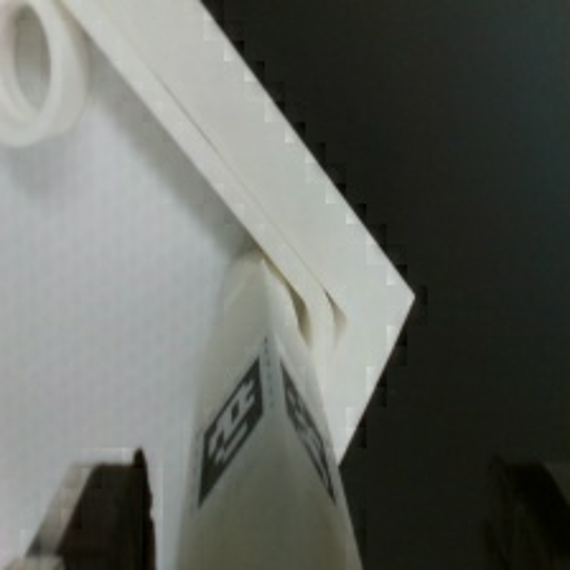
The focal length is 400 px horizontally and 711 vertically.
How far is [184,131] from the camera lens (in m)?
0.145

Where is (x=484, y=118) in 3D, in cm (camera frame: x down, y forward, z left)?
(-4.2, 18.5, -9.0)

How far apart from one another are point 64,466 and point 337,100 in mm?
155

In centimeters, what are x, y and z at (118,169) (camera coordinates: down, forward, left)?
(-2.6, 16.9, 7.2)

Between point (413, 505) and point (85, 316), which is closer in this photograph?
point (85, 316)

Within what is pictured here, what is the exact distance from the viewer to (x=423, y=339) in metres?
0.198

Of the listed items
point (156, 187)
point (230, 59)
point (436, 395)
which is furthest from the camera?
point (436, 395)

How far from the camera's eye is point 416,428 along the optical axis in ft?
0.674

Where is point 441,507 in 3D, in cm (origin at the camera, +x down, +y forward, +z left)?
(6.8, 21.4, -8.1)

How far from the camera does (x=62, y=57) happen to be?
0.138 meters

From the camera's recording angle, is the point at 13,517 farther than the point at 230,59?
Yes

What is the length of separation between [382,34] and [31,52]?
0.143 meters

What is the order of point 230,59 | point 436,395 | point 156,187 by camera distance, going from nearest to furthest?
point 230,59 → point 156,187 → point 436,395

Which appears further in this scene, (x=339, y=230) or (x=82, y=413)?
(x=82, y=413)

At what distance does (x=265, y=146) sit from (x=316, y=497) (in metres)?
0.086

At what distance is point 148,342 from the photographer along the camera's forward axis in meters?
0.181

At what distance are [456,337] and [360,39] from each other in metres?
0.095

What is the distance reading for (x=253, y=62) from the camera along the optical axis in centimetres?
17.0

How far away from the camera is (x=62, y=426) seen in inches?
7.20

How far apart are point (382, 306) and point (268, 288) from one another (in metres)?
0.052

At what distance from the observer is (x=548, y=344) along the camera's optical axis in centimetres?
20.7

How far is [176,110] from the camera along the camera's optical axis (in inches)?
5.66
